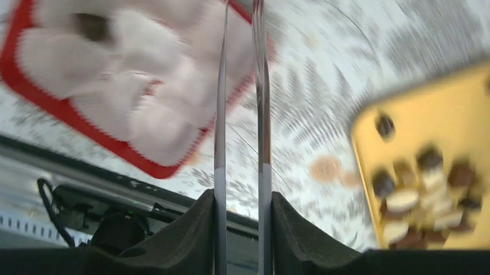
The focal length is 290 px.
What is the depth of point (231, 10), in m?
0.268
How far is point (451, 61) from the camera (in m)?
0.302
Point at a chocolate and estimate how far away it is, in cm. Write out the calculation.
Pixel: (463, 173)
Opposite edges: (461, 161), (461, 186)
Span in pixels = 186 - 161 = 25 px
Real span ≈ 3.2 cm
Distance from the camera = focal length * real span / span in pixels = 290 * 3.2 / 25 = 37.1 cm
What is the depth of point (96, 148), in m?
0.351
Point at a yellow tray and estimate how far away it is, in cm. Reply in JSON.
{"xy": [443, 115], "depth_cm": 33.0}
